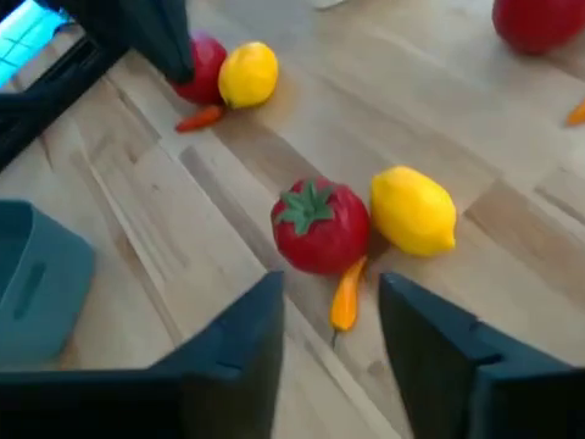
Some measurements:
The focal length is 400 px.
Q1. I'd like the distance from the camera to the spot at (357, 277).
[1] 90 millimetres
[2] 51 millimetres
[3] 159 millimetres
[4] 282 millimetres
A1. 4

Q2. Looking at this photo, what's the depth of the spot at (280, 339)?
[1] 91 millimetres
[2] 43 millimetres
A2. 1

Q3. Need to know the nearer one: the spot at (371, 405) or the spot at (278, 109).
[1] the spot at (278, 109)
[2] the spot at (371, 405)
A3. 2

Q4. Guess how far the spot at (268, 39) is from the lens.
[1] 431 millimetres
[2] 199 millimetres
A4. 1

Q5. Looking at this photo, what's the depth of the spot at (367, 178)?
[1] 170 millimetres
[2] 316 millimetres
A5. 2

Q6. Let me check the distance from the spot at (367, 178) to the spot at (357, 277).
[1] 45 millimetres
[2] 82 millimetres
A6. 2

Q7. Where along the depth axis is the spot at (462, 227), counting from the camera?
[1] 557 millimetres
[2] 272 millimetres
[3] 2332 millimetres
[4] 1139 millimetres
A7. 2

